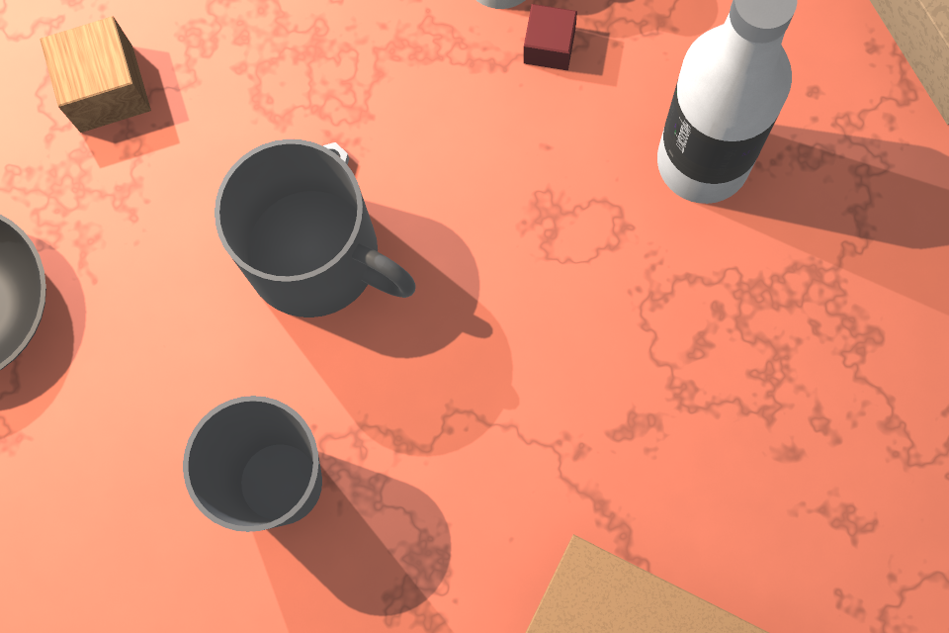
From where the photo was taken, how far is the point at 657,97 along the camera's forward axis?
0.919 metres

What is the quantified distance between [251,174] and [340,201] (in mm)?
78

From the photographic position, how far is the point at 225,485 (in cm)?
83.6

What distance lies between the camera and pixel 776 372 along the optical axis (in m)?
0.877

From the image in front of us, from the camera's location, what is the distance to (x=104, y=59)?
88.4 cm

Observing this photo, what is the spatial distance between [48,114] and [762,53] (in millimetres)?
476

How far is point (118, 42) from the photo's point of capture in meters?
0.887

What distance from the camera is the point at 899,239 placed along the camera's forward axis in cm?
89.3

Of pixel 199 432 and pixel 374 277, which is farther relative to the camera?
pixel 374 277

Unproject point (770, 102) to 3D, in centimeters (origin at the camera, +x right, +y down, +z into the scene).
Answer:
(15.8, -11.4, 75.8)

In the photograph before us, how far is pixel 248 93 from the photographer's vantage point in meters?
0.928

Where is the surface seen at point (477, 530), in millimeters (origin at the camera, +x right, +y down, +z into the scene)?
(2, 130, 860)

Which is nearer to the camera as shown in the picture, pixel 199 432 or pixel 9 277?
pixel 199 432

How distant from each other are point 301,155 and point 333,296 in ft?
0.284

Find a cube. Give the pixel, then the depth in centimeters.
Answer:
(95,74), 88.2 centimeters

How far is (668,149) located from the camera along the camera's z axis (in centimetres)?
86.0

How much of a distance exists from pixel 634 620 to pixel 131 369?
346 mm

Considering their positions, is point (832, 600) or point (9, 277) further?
point (9, 277)

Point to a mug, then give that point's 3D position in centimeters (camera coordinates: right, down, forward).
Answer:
(302,229), at (-10.9, -5.5, 90.2)
